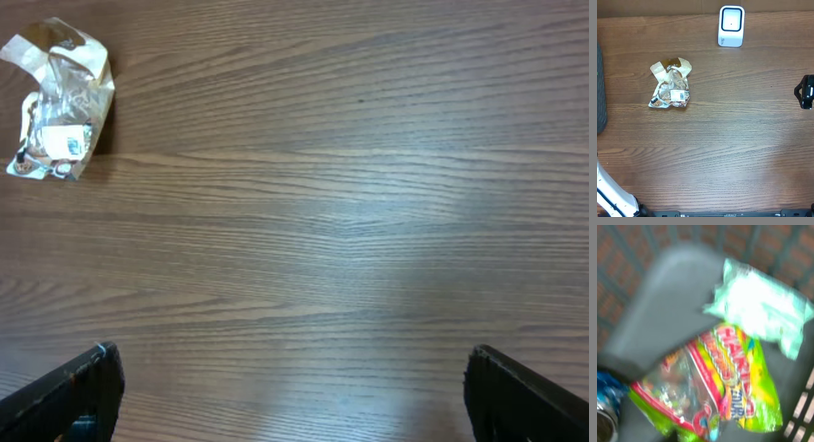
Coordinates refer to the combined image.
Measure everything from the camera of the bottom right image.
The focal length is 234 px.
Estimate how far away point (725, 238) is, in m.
0.26
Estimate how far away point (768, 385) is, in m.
0.26
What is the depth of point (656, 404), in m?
0.26
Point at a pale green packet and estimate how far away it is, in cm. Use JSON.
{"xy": [762, 304], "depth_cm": 26.2}
